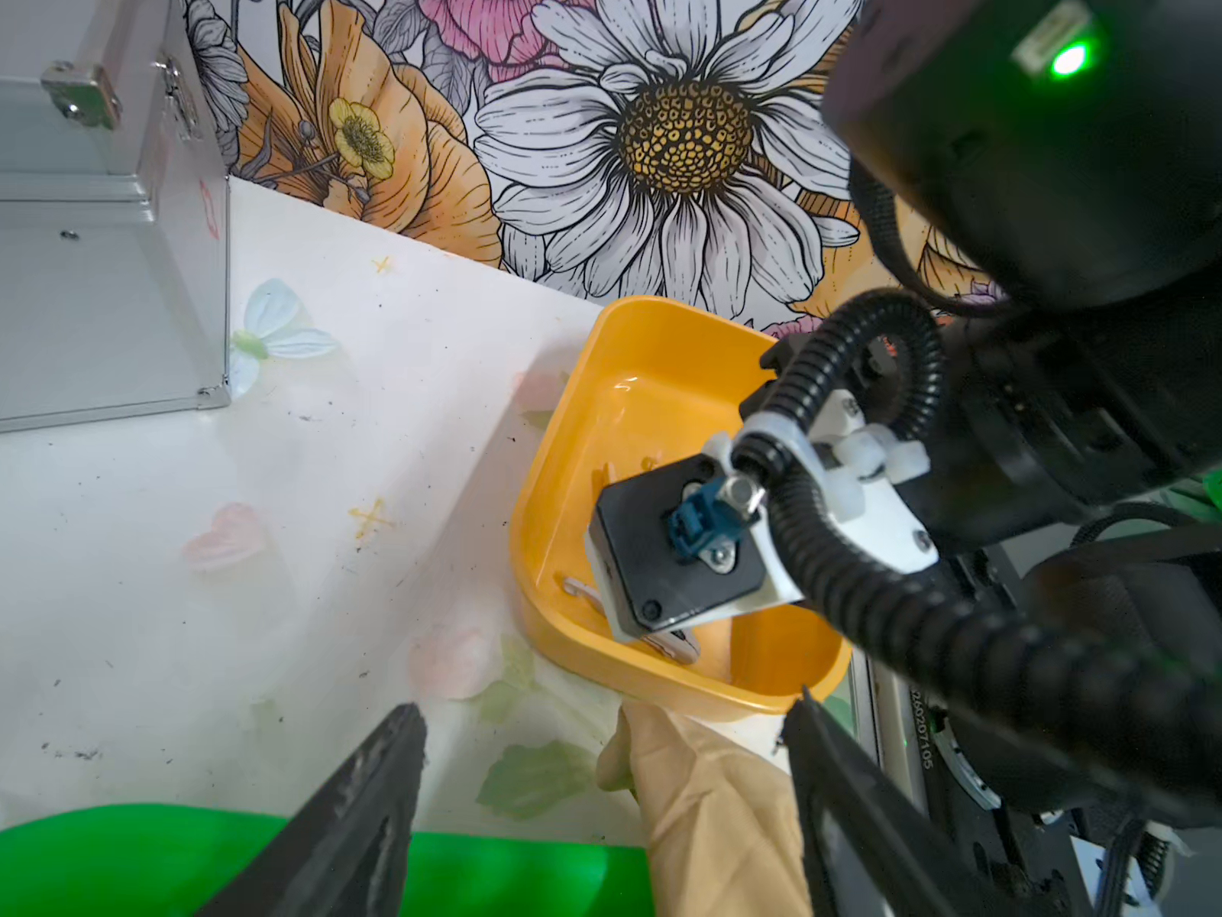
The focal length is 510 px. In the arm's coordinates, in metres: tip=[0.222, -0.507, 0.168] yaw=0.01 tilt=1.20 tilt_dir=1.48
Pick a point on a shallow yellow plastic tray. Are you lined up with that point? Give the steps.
Shallow yellow plastic tray: pixel (665, 374)
Going straight down, the gripper lands at: (522, 839)
Gap right in the image ≈ 0.080 m
Gap up in the image ≈ 0.275 m
Image right, in the arm's axes = (cos(yaw), sin(yaw)) = (cos(0.01), sin(0.01)) = (1.000, 0.010)
Image up, in the arm's axes = (-sin(yaw), cos(yaw)) = (-0.010, 1.000)
Move = gap right · image right + gap up · image up = 0.080 · (1.000, 0.010) + 0.275 · (-0.010, 1.000) = (0.077, 0.276) m
Target = tip + move = (0.222, -0.507) + (0.077, 0.276) = (0.299, -0.231) m
Distance to move = √(0.077² + 0.276²) = 0.287 m
Lined up (within 0.02 m)? 0.287 ≥ 0.02, so no
